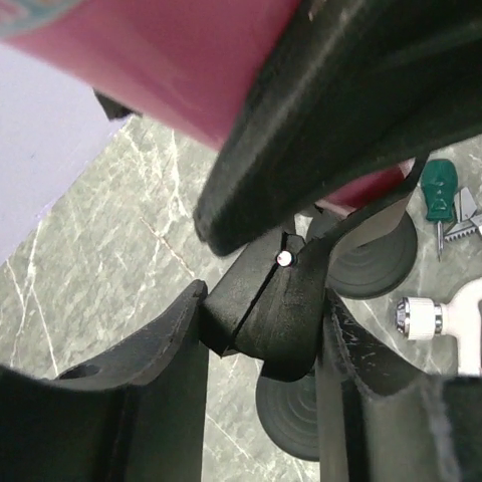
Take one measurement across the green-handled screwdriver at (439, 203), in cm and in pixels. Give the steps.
Actual size ≈ 9.5 cm
Opposite edges: (439, 159), (439, 260)
Size in the image = 260 − 159 = 101 px
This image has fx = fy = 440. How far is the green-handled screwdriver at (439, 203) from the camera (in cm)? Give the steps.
Depth = focal length × actual size ÷ size in the image = 440 × 9.5 ÷ 101 = 41.4 cm
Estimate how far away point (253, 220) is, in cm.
6.9
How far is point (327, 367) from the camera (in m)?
0.111
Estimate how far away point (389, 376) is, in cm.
7.5
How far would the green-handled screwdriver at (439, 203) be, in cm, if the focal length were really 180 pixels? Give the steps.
Depth = focal length × actual size ÷ size in the image = 180 × 9.5 ÷ 101 = 16.9 cm
